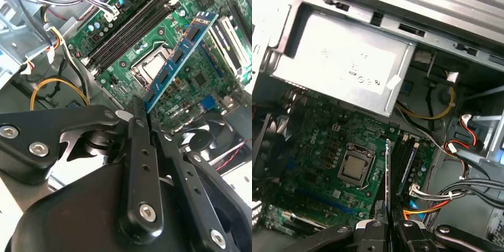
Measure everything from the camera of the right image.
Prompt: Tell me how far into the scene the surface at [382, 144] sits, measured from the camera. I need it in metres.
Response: approx. 0.356 metres

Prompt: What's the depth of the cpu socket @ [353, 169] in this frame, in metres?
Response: approx. 0.353 metres

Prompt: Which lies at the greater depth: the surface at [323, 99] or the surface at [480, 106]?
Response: the surface at [323, 99]

